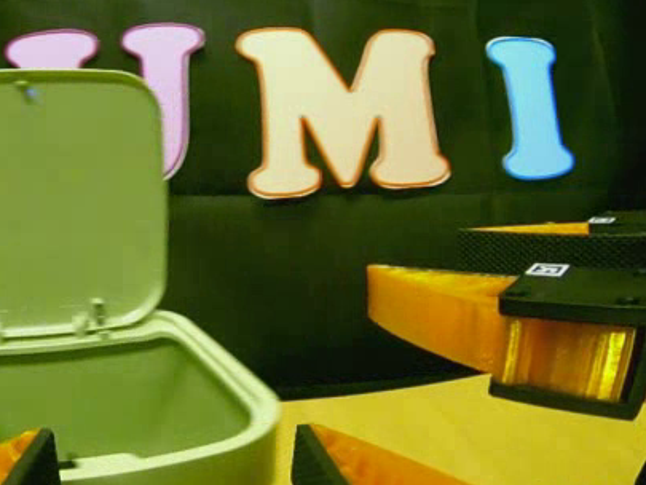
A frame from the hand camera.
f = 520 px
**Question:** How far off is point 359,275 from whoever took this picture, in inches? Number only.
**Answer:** 33.8

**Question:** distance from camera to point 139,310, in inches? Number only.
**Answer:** 13.6

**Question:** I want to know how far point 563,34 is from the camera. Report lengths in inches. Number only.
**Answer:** 33.1

